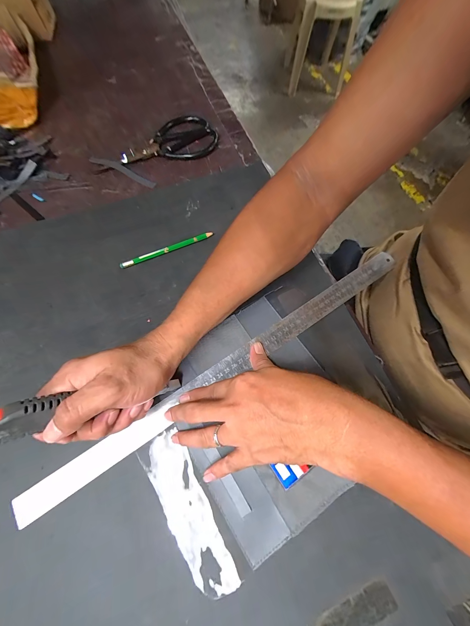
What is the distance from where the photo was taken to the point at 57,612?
0.222 meters

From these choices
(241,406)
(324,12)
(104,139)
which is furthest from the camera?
(324,12)

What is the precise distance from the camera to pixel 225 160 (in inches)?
17.37

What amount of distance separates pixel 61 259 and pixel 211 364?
0.894 feet

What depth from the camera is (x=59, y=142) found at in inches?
18.59

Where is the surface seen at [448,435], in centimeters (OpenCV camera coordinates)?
(27.0, 15.6, 31.8)

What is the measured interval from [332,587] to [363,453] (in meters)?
0.156

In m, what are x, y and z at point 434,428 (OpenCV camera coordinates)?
(0.257, 0.150, 0.324)

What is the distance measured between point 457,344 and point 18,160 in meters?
0.693

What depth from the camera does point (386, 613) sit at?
22.1 cm

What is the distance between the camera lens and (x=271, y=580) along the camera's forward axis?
0.228 m

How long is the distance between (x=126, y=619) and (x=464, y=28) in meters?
0.505

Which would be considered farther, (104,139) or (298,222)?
(104,139)

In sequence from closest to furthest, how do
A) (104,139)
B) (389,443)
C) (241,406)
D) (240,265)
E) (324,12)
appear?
(389,443) → (241,406) → (240,265) → (104,139) → (324,12)

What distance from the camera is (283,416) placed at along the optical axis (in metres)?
0.203

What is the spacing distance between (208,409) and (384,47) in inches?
12.76

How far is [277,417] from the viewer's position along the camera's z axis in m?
0.204

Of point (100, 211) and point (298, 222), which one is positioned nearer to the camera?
point (298, 222)

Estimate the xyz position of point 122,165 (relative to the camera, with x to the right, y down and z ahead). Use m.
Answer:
(-0.194, -0.254, 0.431)

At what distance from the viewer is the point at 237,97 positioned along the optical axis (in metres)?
1.817

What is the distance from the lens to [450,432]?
12.37 inches

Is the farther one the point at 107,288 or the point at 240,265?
the point at 107,288

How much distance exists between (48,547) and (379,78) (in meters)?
0.499
